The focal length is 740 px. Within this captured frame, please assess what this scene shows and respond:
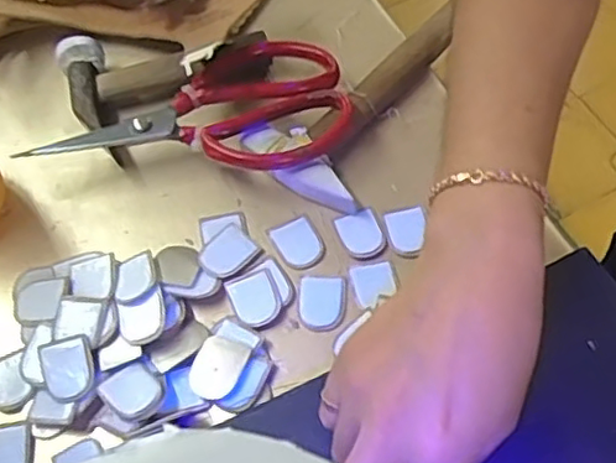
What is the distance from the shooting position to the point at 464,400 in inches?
11.18

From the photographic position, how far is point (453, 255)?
1.006ft

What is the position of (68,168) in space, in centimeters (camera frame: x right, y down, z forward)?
(-14.9, -3.9, 47.3)

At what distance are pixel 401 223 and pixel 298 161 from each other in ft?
0.231

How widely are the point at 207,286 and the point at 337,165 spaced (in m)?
0.110

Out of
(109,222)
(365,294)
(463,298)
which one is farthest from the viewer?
(109,222)

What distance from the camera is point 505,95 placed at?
0.333 m

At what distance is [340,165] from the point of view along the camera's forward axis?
455mm

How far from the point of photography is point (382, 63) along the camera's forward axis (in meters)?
0.477

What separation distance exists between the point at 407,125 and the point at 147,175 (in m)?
0.167

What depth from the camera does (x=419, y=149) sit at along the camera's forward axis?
1.502 feet

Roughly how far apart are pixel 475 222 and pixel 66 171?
0.278 metres

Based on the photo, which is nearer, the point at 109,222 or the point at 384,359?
the point at 384,359

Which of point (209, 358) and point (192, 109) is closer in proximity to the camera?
point (209, 358)

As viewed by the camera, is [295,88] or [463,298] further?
[295,88]

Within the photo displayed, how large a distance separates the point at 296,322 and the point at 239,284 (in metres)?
0.040

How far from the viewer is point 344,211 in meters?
0.436

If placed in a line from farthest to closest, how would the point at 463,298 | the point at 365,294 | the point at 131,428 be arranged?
the point at 365,294, the point at 131,428, the point at 463,298

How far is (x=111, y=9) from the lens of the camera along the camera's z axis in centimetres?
51.8

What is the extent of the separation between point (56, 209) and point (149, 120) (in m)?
0.080

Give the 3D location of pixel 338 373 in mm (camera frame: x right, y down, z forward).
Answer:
(14, 62, 321)

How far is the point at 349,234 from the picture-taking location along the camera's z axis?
0.432 m

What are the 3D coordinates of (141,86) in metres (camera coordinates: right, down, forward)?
(-0.106, -0.093, 0.485)
